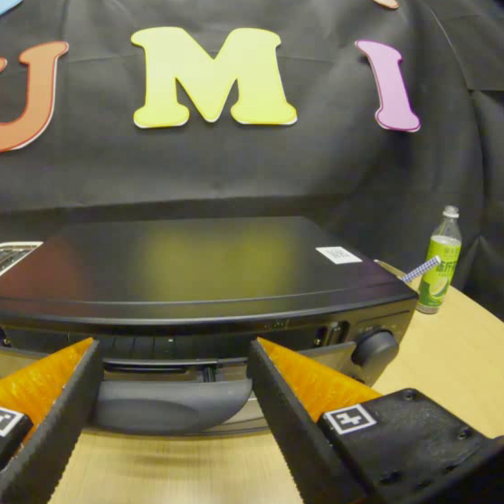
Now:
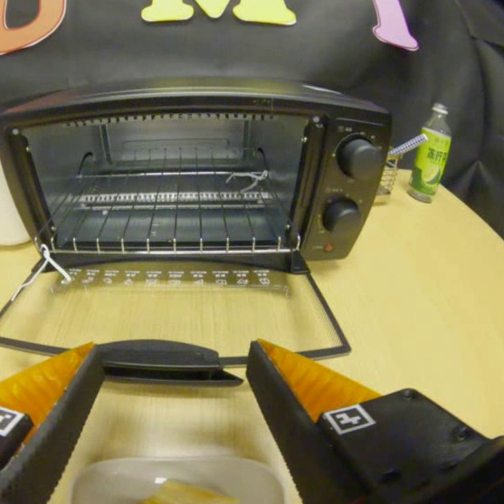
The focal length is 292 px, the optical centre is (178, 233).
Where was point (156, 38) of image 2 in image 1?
[149, 149]
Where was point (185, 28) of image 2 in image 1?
[180, 136]
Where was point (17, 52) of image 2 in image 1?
[5, 153]
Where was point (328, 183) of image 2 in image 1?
hidden
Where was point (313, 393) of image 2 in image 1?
on the gripper
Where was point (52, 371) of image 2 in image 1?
on the gripper
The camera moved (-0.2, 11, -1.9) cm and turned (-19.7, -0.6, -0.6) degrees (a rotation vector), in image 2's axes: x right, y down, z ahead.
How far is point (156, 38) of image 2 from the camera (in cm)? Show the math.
In image 1: (149, 149)
Lens distortion: too large to triangulate
Depth by eye: about 48.3 cm
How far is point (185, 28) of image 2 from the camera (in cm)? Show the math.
In image 1: (180, 136)
Lens distortion: too large to triangulate
Depth by eye: about 47.0 cm
